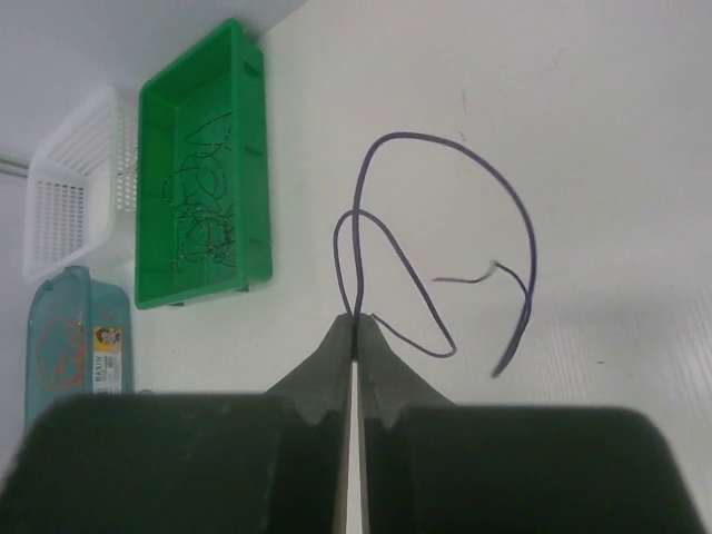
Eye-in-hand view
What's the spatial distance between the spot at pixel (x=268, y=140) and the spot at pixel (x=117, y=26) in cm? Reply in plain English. Taking depth into account, the spot at pixel (x=268, y=140) and the spot at pixel (x=117, y=26) are 26.3 cm apart.
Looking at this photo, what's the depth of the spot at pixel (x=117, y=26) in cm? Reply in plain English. The camera sees the spot at pixel (x=117, y=26) at a depth of 59.9 cm.
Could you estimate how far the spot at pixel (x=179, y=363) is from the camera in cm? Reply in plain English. The depth of the spot at pixel (x=179, y=363) is 67.1 cm.
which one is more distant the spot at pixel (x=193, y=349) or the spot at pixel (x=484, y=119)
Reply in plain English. Of the two, the spot at pixel (x=193, y=349) and the spot at pixel (x=484, y=119), the farther is the spot at pixel (x=193, y=349).
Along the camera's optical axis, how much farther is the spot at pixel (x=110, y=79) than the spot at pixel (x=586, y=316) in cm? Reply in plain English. The depth offset of the spot at pixel (x=110, y=79) relative to the spot at pixel (x=586, y=316) is 34.2 cm.
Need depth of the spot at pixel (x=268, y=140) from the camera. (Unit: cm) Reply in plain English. The camera sees the spot at pixel (x=268, y=140) at a depth of 60.9 cm.
